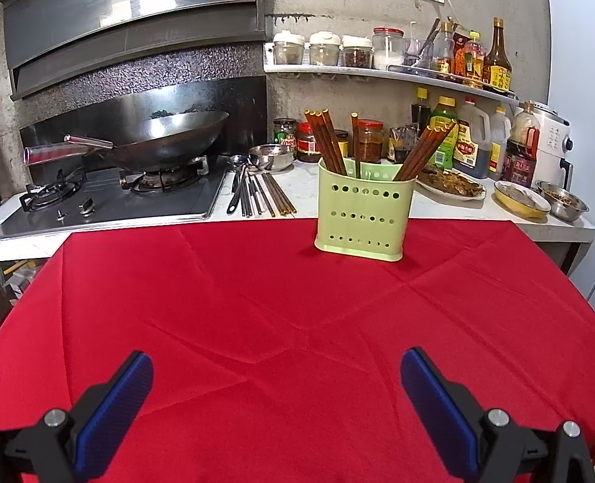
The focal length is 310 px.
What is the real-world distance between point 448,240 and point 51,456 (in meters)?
0.593

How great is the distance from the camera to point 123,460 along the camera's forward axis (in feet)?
0.630

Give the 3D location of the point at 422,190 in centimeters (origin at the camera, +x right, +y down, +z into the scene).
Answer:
(32.1, -13.4, 73.9)

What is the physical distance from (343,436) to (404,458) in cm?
6.1

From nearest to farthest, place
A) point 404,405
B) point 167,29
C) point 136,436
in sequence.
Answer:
point 136,436 < point 404,405 < point 167,29

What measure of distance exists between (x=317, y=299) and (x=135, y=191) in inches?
22.20

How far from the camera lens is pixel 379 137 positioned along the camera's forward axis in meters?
0.863

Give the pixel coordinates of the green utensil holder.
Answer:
[363, 212]

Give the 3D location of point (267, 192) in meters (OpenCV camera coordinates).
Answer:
(-0.068, -0.112, 0.694)

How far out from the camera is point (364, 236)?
0.461m

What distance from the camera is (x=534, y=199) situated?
673 mm

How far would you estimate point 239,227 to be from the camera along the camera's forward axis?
548 mm

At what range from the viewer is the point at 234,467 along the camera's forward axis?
204 mm

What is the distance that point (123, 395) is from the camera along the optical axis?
76 millimetres

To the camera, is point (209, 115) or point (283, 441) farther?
point (209, 115)

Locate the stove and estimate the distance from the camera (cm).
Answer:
(102, 205), 63.9 cm

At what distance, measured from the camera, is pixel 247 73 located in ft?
2.643

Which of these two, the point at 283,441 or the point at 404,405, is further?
the point at 404,405

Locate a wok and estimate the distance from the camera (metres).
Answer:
[161,138], 0.557 metres

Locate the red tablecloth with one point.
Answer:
[276, 331]

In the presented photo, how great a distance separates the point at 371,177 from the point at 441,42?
2.029 ft
